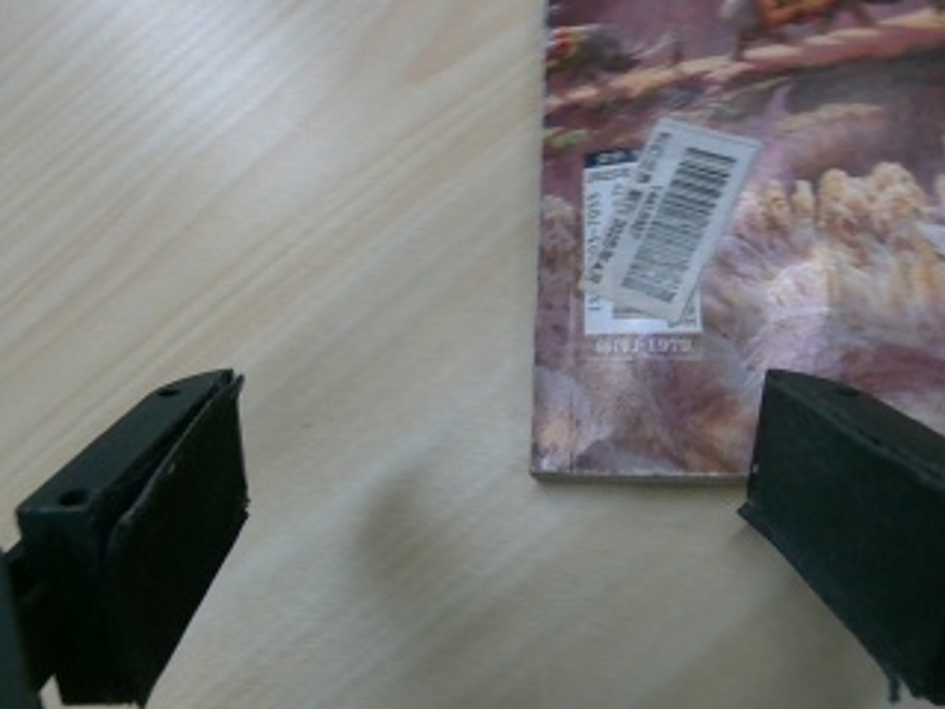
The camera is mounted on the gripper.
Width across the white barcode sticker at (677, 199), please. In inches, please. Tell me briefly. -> To fit around the white barcode sticker at (677, 199), the fingers should spread 0.8 inches.
